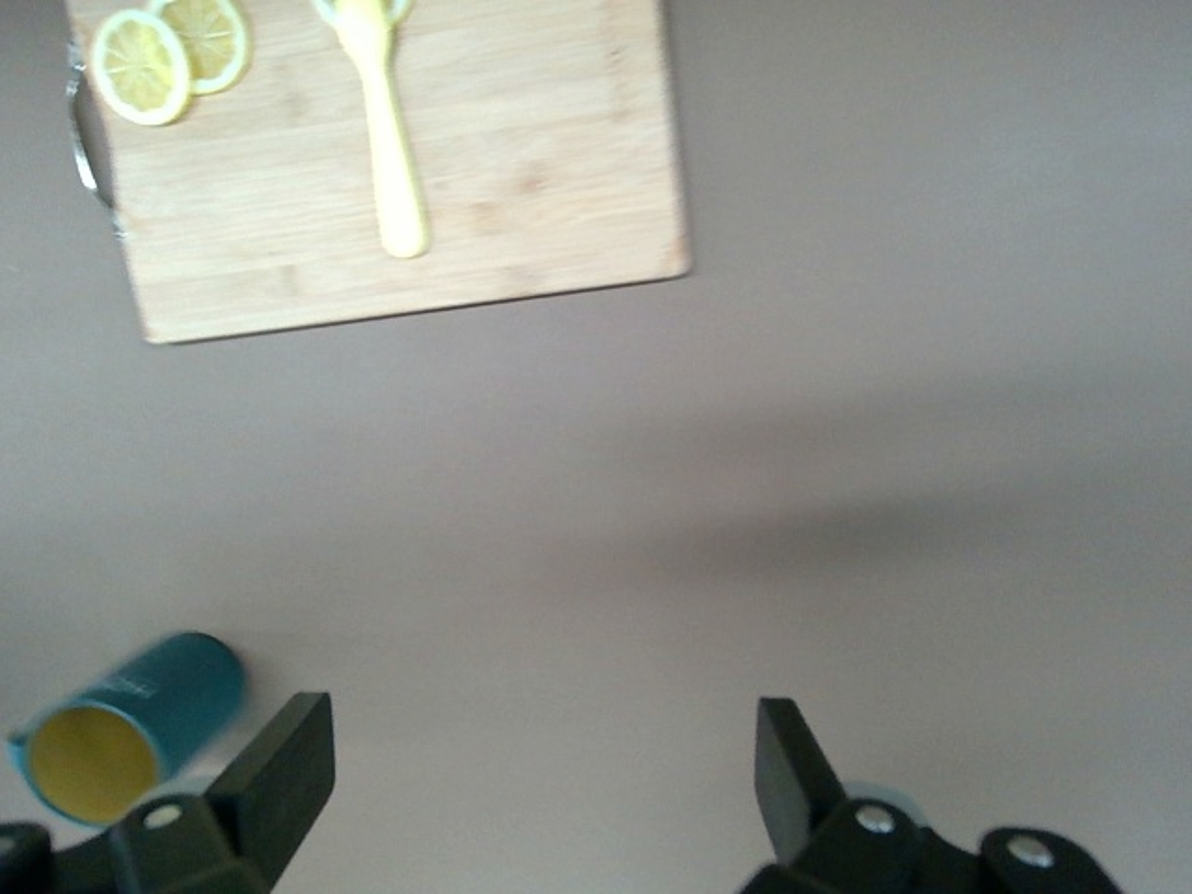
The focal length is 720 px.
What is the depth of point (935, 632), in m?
0.468
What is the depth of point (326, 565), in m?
0.485
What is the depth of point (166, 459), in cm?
47.7
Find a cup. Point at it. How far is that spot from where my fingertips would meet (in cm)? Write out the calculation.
Where the fingertips would meet: pixel (553, 712), depth ≈ 16.4 cm
Cup: pixel (77, 773), depth ≈ 43.9 cm
Ahead = object depth - fingertip depth = 43.9 - 16.4 = 27.5 cm
Right of the fingertips ≈ -31.1 cm
Down from the fingertips ≈ 13.9 cm
Distance = √(ahead² + right² + down²) = √(27.5² + (-31.1)² + 13.9²) = 43.8 cm
